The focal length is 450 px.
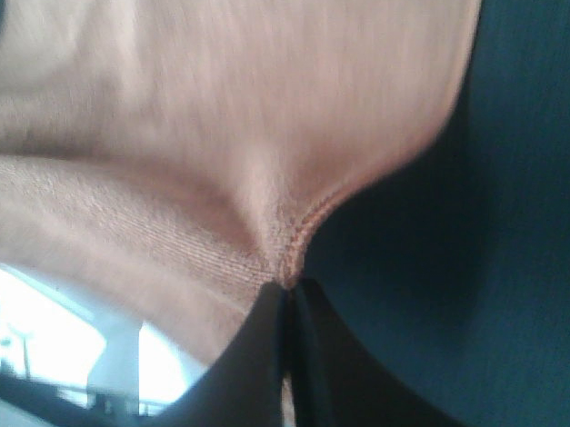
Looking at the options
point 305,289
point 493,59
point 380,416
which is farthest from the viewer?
point 493,59

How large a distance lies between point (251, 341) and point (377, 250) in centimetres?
12.8

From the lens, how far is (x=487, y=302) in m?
0.187

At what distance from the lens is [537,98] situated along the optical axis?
0.160 meters

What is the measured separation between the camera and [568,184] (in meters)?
0.162

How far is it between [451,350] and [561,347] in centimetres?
4.2

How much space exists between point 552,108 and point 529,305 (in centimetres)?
7.5

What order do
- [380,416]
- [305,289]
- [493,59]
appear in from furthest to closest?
[493,59] > [305,289] > [380,416]

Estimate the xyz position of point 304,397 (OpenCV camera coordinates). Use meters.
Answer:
(0.004, 0.038, 0.095)

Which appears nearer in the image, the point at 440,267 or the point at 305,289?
the point at 305,289

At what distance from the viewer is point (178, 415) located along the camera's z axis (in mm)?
64

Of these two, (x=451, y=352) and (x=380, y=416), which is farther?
(x=451, y=352)

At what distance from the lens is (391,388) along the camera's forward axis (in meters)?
0.072

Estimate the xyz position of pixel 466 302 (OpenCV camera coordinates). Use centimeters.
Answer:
(7.5, 3.7, 19.2)

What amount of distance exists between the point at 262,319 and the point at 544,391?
0.147 m

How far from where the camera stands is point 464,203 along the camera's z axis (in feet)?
0.596

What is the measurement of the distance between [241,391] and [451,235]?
0.140 m

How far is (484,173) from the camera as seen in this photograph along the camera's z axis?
0.575 ft

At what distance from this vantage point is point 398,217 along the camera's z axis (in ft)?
0.644

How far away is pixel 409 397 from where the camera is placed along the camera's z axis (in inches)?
2.72

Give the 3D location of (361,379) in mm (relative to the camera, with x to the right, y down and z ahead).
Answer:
(12, 27, 74)

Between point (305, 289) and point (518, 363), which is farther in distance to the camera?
point (518, 363)

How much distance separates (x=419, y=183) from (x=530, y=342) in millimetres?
75
